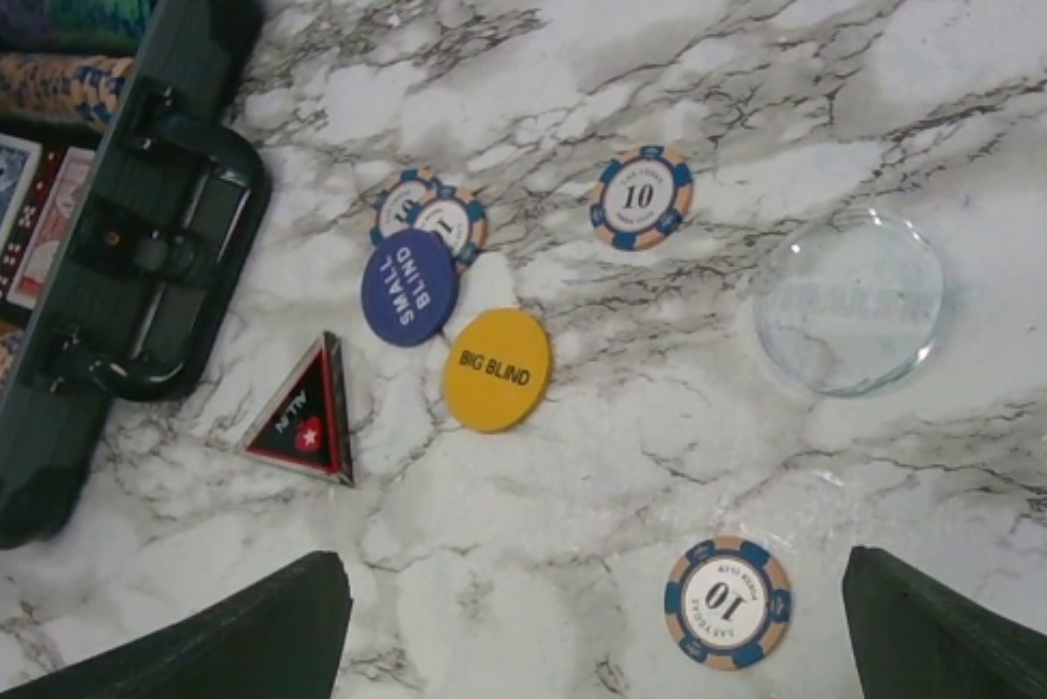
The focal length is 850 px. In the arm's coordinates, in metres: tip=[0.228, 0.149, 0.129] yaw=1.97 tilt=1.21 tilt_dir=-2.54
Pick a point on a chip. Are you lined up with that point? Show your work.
Chip: at (725, 601)
Going straight down, the gripper lands at: (792, 624)
Offset right in the picture ~ -0.019 m
Offset up in the picture ~ 0.008 m
Picture right, in the arm's axes = (cos(yaw), sin(yaw)) = (cos(1.97), sin(1.97)) = (-0.389, 0.921)
Picture up, in the arm's axes = (-sin(yaw), cos(yaw)) = (-0.921, -0.389)
Move = offset right * picture right + offset up * picture up = -0.019 * (-0.389, 0.921) + 0.008 * (-0.921, -0.389) = (0.000, -0.021) m
New position = tip + move = (0.228, 0.149) + (0.000, -0.021) = (0.228, 0.128) m
Length of the move = sqrt(0.000**2 + (-0.021)**2) = 0.021 m
Lined up (within 0.02 m)? 0.021 >= 0.02, so no
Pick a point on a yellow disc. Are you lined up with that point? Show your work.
Yellow disc: at (497, 375)
Going straight down, the gripper lands at: (792, 624)
Offset right in the picture ~ -0.104 m
Offset up in the picture ~ 0.096 m
Picture right, in the arm's axes = (cos(yaw), sin(yaw)) = (cos(1.97), sin(1.97)) = (-0.389, 0.921)
Picture up, in the arm's axes = (-sin(yaw), cos(yaw)) = (-0.921, -0.389)
Move = offset right * picture right + offset up * picture up = -0.104 * (-0.389, 0.921) + 0.096 * (-0.921, -0.389) = (-0.048, -0.133) m
New position = tip + move = (0.228, 0.149) + (-0.048, -0.133) = (0.180, 0.016) m
Length of the move = sqrt((-0.048)**2 + (-0.133)**2) = 0.141 m
Lined up (within 0.02 m)? 0.141 >= 0.02, so no
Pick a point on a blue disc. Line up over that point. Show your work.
Blue disc: at (411, 289)
Going straight down, the gripper lands at: (792, 624)
Offset right in the picture ~ -0.143 m
Offset up in the picture ~ 0.139 m
Picture right, in the arm's axes = (cos(yaw), sin(yaw)) = (cos(1.97), sin(1.97)) = (-0.389, 0.921)
Picture up, in the arm's axes = (-sin(yaw), cos(yaw)) = (-0.921, -0.389)
Move = offset right * picture right + offset up * picture up = -0.143 * (-0.389, 0.921) + 0.139 * (-0.921, -0.389) = (-0.072, -0.186) m
New position = tip + move = (0.228, 0.149) + (-0.072, -0.186) = (0.156, -0.037) m
Length of the move = sqrt((-0.072)**2 + (-0.186)**2) = 0.199 m
Lined up already (within 0.02 m)? 0.199 >= 0.02, so no
